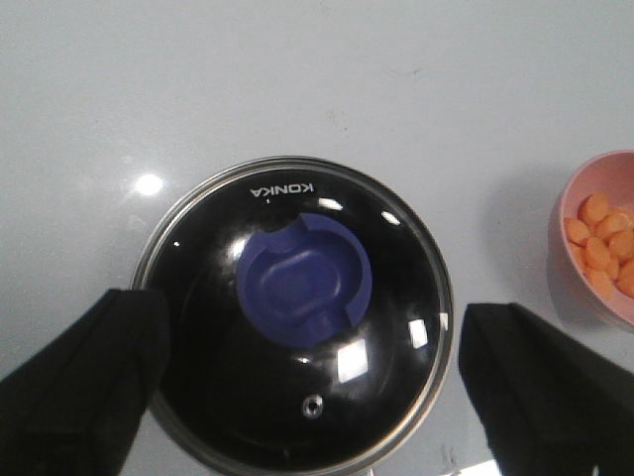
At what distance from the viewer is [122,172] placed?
0.377 m

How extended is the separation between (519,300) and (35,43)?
446 millimetres

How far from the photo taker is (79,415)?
0.230 feet

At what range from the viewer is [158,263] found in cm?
26.8

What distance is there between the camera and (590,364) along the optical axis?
81 millimetres

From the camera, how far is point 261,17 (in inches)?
17.75

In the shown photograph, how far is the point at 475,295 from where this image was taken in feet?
1.189

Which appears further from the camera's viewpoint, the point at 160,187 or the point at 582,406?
the point at 160,187

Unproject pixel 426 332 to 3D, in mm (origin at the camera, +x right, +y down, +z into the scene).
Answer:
(59, 63, 263)

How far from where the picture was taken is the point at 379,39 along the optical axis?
45.5 cm

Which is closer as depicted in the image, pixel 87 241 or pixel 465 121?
pixel 87 241

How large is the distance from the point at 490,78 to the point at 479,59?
0.022m

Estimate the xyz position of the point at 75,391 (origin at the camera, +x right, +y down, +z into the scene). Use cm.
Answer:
(-3.7, 2.7, 7.5)

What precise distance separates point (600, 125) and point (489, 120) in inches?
4.05

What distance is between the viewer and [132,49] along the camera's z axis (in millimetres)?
423

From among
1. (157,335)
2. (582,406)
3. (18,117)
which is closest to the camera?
(582,406)

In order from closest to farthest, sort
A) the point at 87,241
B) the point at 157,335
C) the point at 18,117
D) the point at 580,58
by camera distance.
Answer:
1. the point at 157,335
2. the point at 87,241
3. the point at 18,117
4. the point at 580,58

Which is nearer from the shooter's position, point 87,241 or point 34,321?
point 34,321

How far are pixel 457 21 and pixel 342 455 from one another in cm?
40.4

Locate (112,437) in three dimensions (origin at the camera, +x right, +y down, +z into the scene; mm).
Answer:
(-31, 34, 75)

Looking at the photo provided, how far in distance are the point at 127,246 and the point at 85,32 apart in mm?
204

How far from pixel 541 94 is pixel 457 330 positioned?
239 millimetres

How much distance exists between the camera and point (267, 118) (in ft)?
1.340
